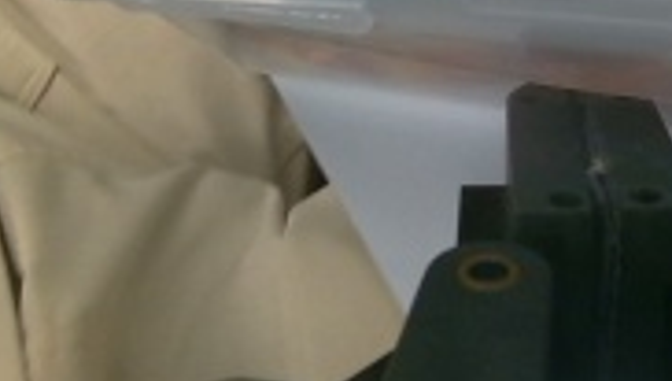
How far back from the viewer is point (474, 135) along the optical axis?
14.8cm

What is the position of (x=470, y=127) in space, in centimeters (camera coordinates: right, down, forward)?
(2.6, -1.2, 15.0)

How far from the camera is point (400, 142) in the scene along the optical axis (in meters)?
0.157

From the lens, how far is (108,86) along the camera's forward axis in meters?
0.335

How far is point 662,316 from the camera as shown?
0.080 metres

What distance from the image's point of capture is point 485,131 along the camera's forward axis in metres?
0.147

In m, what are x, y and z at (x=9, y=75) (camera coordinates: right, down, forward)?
(-0.126, -0.047, 0.345)

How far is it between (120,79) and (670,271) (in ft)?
0.938

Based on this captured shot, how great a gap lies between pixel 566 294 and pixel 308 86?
99 mm

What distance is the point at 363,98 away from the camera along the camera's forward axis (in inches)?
6.45

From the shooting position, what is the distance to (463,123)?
0.496 feet

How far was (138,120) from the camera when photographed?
0.331 metres

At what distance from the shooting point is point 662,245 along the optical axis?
0.258ft

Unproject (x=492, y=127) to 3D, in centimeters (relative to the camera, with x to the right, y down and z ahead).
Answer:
(2.9, -1.1, 14.6)
